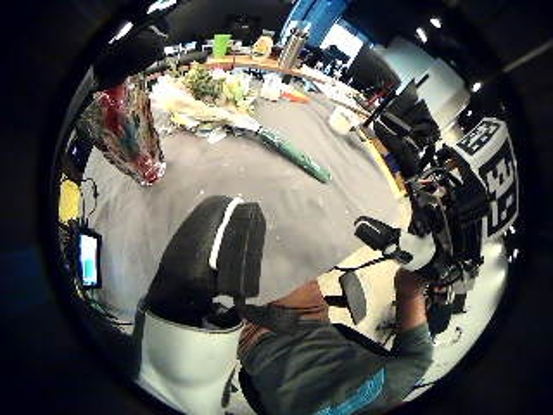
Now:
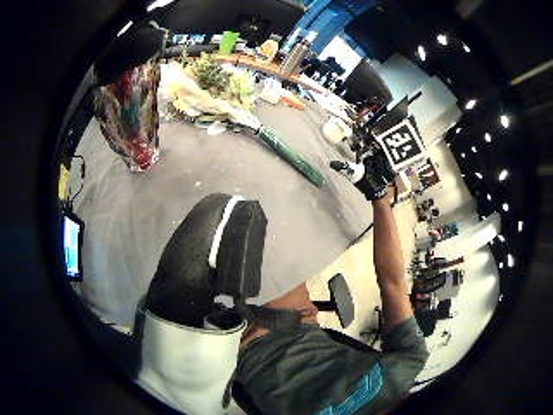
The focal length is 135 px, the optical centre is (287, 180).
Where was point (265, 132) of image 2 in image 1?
[264, 133]
